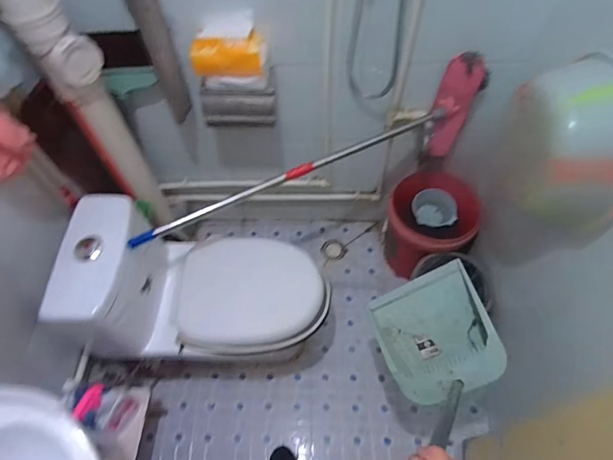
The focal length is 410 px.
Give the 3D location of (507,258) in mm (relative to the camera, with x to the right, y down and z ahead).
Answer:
(528, 75, 1085)

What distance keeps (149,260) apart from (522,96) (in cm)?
92.2

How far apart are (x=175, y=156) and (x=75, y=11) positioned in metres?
0.500

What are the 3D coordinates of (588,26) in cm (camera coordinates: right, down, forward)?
(49.2, -35.5, 72.7)

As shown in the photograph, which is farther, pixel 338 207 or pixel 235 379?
pixel 338 207

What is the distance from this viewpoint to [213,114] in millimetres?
1048

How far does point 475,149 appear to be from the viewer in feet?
3.909

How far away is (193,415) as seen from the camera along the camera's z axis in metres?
1.246

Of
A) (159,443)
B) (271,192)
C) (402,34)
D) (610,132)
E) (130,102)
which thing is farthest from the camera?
(271,192)

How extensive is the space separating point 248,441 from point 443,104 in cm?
109.9

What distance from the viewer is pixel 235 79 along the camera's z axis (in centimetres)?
96.0

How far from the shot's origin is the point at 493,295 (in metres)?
1.177

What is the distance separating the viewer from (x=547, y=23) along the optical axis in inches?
31.42

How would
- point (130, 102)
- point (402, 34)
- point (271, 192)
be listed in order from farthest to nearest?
point (271, 192) > point (130, 102) > point (402, 34)

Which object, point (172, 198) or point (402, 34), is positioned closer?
point (402, 34)

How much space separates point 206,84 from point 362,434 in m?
1.068

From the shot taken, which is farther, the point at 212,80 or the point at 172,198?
the point at 172,198

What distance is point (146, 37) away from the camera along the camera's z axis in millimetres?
846

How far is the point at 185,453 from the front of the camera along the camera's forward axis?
1.189 meters

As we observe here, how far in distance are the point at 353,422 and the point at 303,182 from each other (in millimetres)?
765

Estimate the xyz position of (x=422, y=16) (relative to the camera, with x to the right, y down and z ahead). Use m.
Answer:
(0.248, -0.459, 0.881)

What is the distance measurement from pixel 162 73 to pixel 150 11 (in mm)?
133

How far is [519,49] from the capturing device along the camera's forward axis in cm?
87.4
